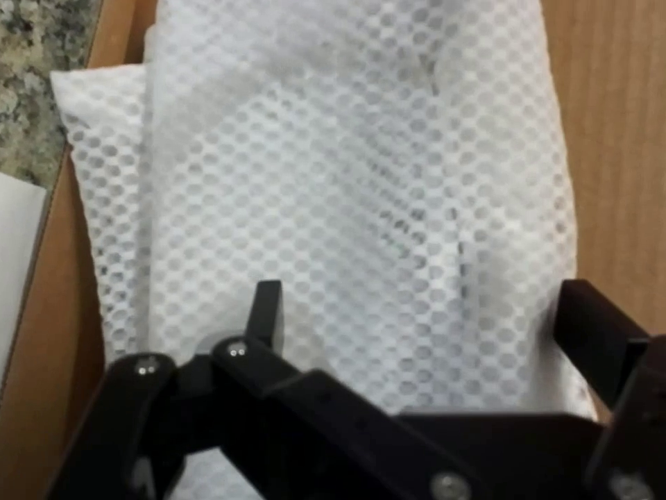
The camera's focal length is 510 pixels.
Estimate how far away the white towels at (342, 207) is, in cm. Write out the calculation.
True size ≈ 15.9 cm
Opposite edges: (84, 207), (573, 207)
Apparent size = 573 - 84 = 489 px
Distance from the camera = focal length * true size / apparent size = 510 * 15.9 / 489 = 16.6 cm
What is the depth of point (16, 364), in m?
0.163
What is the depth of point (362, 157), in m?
0.162
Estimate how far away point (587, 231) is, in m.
0.175
